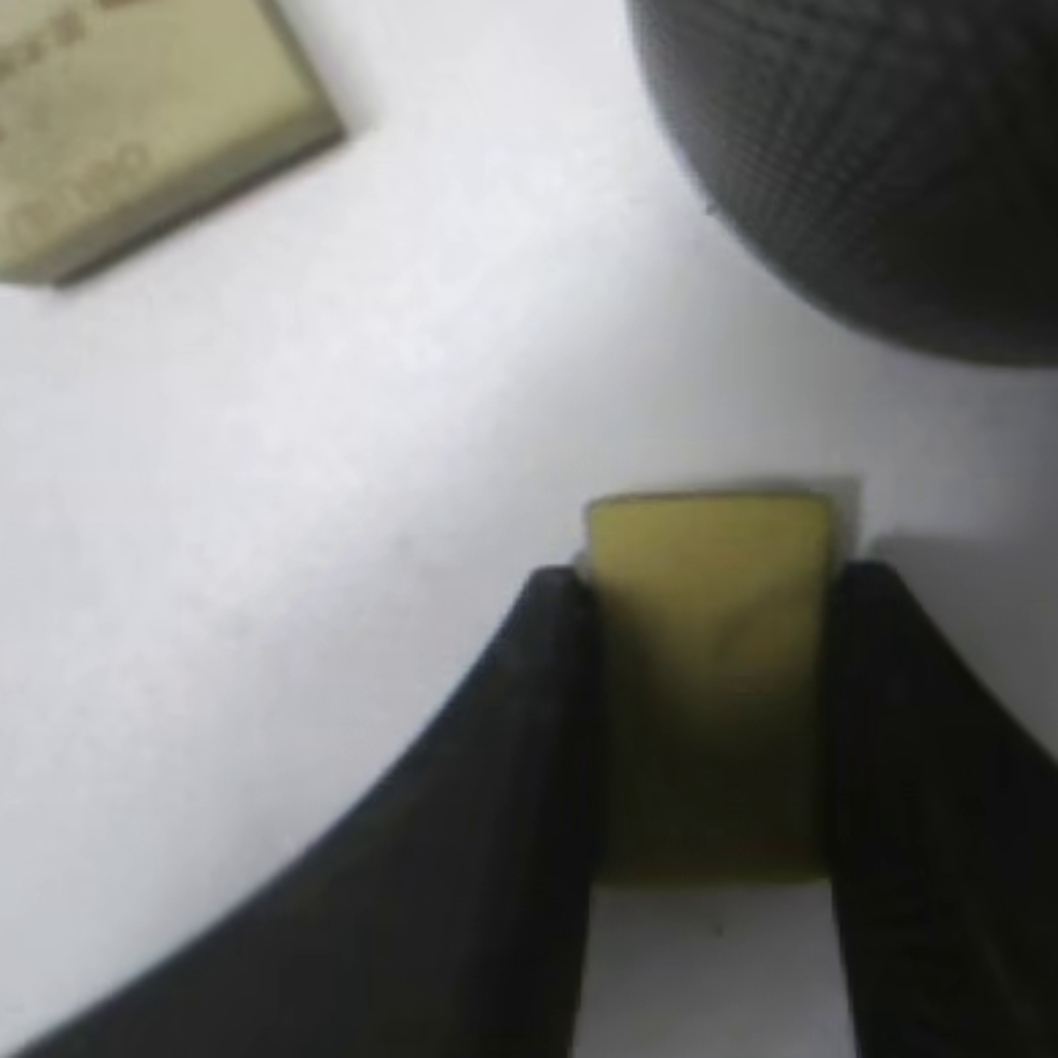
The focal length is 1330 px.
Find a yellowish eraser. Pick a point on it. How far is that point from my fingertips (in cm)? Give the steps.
Where the fingertips would meet: at (714, 675), depth ≈ 12.1 cm
Yellowish eraser: at (707, 661), depth ≈ 11.2 cm
Ahead = object depth - fingertip depth = 11.2 - 12.1 = -0.9 cm
Right of the fingertips ≈ -0.1 cm
Down from the fingertips ≈ -0.3 cm
Total distance = √(ahead² + right² + down²) = √((-0.9)² + (-0.1)² + (-0.3)²) = 1.0 cm
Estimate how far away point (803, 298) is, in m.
0.120
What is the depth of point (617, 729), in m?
0.112
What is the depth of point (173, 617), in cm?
12.1
